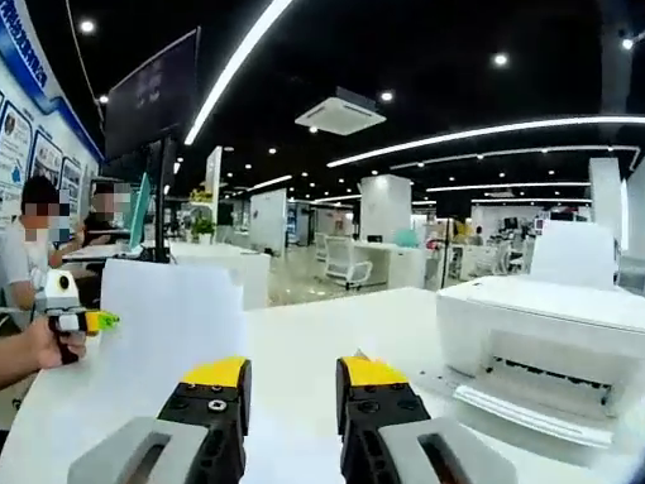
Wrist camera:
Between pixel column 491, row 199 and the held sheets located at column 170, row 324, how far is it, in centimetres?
696.0cm
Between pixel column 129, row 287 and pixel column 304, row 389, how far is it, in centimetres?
28.4cm
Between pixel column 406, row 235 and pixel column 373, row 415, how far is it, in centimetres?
445.0cm
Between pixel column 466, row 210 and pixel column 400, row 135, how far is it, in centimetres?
195.7cm
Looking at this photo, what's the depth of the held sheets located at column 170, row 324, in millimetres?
271mm
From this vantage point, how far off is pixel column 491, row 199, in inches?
219.1in
